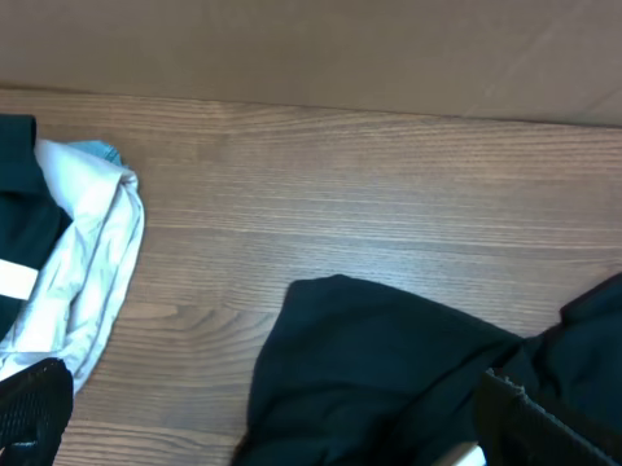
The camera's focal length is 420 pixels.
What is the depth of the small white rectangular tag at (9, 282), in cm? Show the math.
Actual span ≈ 2.7 cm
Opposite edges: (6, 295), (15, 263)
Span in pixels = √((15 − 6)² + (295 − 263)²) = 33 px
Distance from the camera = focal length × actual span / span in pixels = 420 × 2.7 / 33 = 34.4 cm
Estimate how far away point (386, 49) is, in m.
0.397
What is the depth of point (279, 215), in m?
0.484
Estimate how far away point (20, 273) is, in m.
0.346
